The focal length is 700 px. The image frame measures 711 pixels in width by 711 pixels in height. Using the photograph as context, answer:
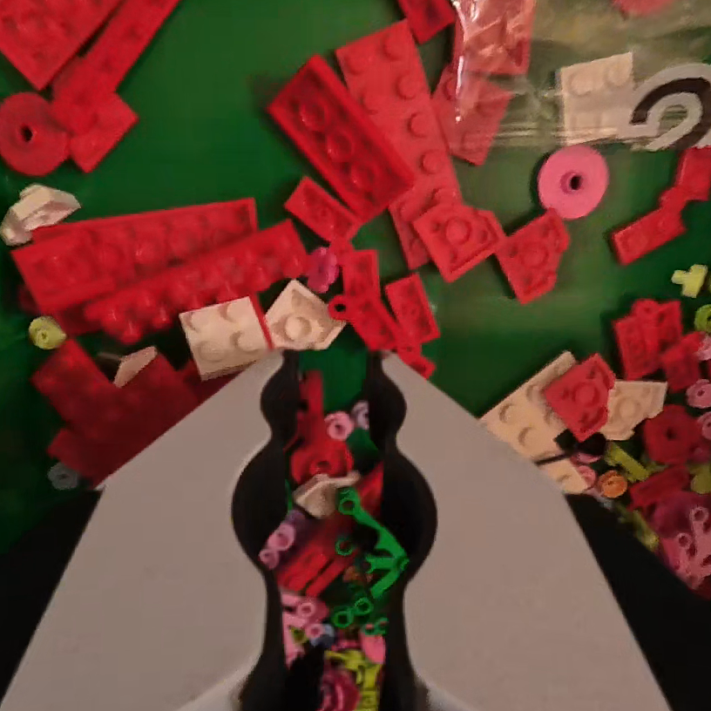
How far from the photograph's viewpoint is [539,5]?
15.0 centimetres

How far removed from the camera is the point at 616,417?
18.2 cm

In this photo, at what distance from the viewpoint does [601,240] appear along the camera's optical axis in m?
0.17

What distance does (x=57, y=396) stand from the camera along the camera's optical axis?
15.9 centimetres

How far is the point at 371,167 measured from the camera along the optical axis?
0.504 ft

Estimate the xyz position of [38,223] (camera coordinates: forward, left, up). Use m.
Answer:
(0.150, 0.068, 0.027)

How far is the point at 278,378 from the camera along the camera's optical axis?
0.395 feet

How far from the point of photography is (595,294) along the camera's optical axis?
0.18m

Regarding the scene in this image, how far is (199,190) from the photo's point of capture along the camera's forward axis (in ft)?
0.52

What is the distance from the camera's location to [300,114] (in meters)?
0.15
